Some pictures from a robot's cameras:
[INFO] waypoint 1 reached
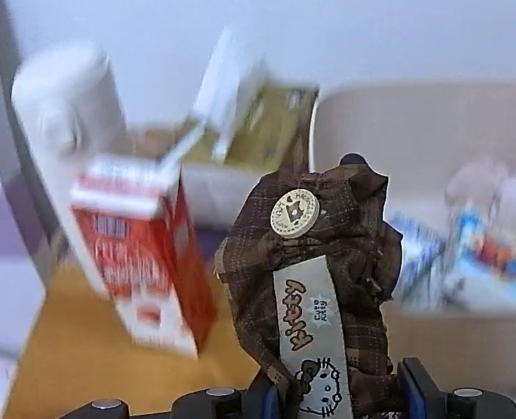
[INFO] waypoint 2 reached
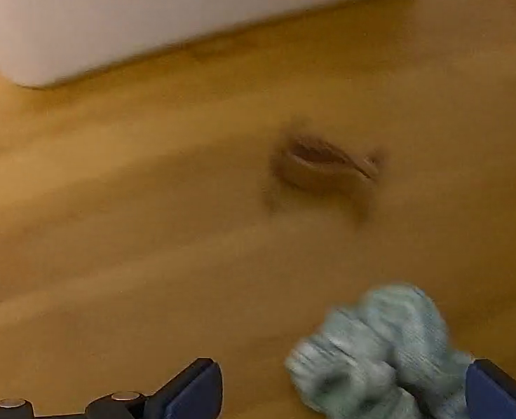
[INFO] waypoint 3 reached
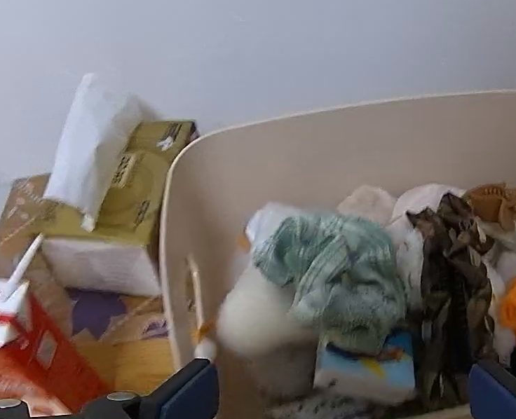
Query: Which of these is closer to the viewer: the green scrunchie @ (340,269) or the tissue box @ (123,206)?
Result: green scrunchie
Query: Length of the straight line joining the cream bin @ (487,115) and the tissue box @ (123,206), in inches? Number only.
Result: 10.7
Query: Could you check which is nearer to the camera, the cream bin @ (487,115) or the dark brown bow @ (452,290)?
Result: dark brown bow
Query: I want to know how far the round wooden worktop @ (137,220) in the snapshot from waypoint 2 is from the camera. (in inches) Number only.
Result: 9.5
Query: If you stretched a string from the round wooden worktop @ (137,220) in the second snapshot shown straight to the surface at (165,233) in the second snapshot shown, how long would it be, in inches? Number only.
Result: 0.6
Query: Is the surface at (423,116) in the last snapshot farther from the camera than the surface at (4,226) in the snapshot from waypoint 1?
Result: nope
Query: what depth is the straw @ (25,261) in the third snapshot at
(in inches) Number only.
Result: 9.9
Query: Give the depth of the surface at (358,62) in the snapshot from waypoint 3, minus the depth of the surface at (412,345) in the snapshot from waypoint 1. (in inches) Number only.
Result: 8.4
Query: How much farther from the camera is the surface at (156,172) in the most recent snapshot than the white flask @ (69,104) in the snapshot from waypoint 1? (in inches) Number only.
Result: 4.4
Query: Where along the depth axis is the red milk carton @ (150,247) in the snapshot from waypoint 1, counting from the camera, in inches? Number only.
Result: 11.1
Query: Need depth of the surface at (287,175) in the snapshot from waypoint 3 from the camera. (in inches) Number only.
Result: 14.3
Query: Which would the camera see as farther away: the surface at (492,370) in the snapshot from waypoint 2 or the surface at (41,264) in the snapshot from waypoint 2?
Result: surface at (41,264) in the snapshot from waypoint 2
